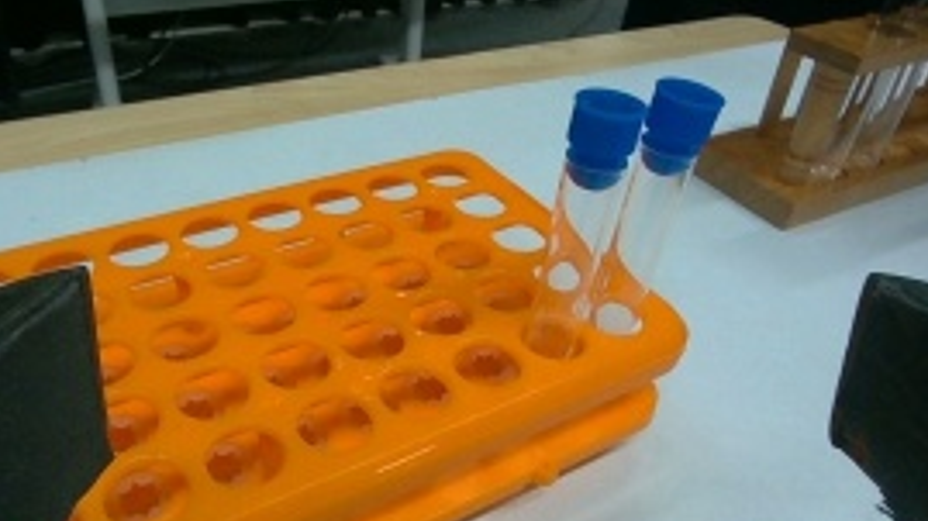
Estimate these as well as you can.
<question>depth of the blue-capped test tube seen at x=608, y=115
In inches, please.</question>
<answer>approx. 6.4 in</answer>
<question>I need the width of the blue-capped test tube seen at x=608, y=115. In inches, please.</question>
<answer>approx. 0.6 in</answer>
<question>Tell me the distance from the viewpoint to the orange rack. In inches, please.</question>
<answer>approx. 7.3 in</answer>
